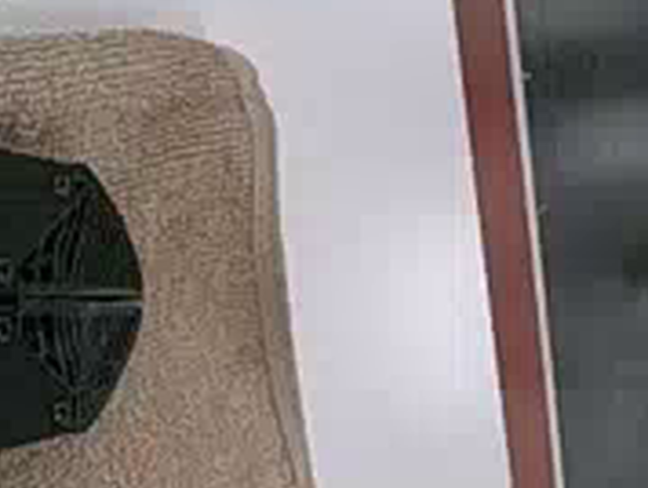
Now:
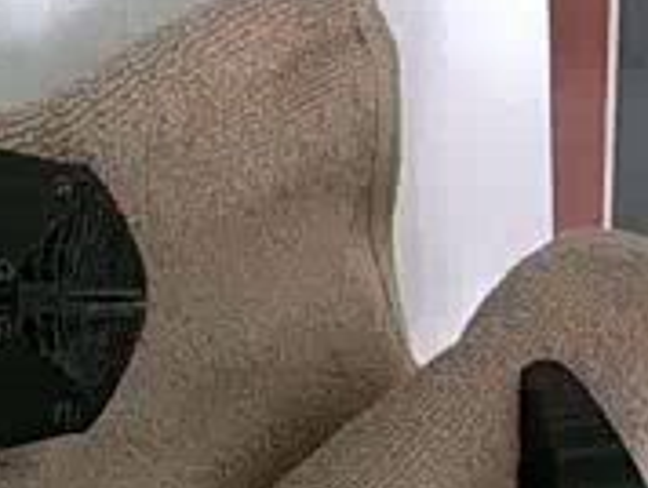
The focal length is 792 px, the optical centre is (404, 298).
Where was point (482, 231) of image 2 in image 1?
out of view
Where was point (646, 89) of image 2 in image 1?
[584, 411]
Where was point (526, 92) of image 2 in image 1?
out of view
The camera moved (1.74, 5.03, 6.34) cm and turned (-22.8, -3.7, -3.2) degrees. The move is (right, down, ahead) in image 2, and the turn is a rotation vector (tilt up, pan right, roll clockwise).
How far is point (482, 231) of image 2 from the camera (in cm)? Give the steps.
Match in image 1: out of view, so can't triangulate
Depth by eye ≈ 40.3 cm
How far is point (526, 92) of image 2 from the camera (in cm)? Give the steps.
Match in image 1: out of view, so can't triangulate
Depth by eye ≈ 40.9 cm
